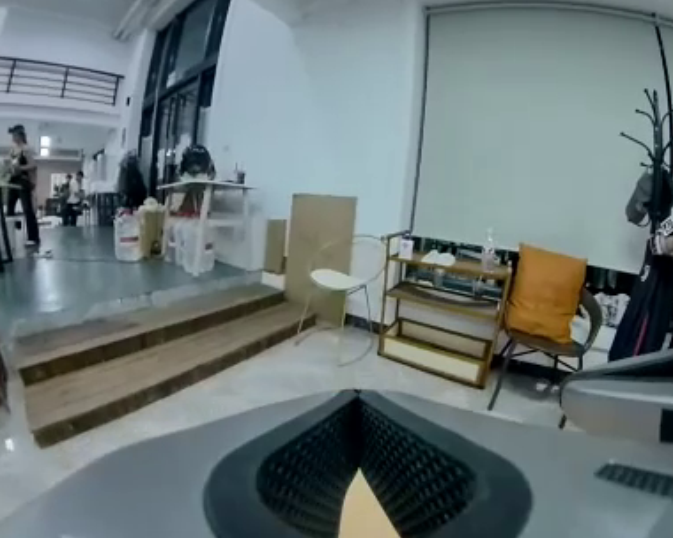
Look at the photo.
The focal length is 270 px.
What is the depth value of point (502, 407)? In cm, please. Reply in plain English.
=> Point (502, 407) is at a depth of 112 centimeters.
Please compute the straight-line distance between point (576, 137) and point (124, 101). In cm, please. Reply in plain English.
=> The segment joining point (576, 137) and point (124, 101) has a length of 662 centimeters.
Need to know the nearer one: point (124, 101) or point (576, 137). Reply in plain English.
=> Of point (124, 101) and point (576, 137), nearest the camera position is point (576, 137).
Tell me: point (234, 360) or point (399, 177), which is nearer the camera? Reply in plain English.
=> In the comparison between point (234, 360) and point (399, 177), the closer to the camera is point (234, 360).
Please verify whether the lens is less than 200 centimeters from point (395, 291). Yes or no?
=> yes
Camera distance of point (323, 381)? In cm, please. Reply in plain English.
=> The distance from the camera to point (323, 381) comes out to 135 centimeters.
